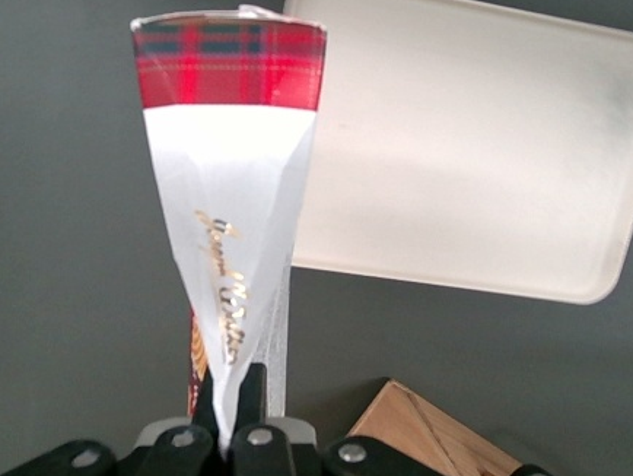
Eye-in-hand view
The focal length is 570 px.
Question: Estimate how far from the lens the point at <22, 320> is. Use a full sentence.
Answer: The z-distance from the camera to the point at <22, 320> is 20.5 inches.

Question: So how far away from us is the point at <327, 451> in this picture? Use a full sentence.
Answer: From where the picture was taken, the point at <327, 451> is about 4.6 inches away.

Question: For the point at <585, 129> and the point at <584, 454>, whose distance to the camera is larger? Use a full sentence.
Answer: Of the point at <585, 129> and the point at <584, 454>, the more distant from the viewpoint is the point at <584, 454>.

